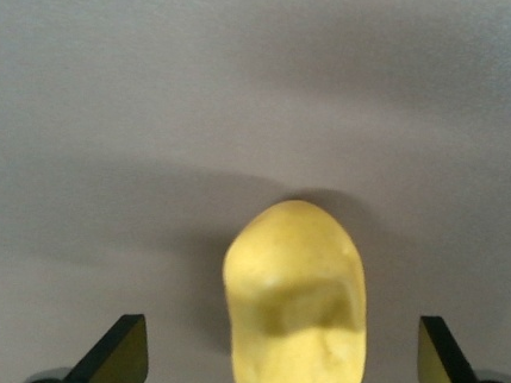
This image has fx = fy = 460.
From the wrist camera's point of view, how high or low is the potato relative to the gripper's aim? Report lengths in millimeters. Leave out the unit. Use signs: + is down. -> -17
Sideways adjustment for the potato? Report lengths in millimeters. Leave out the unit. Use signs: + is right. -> 5
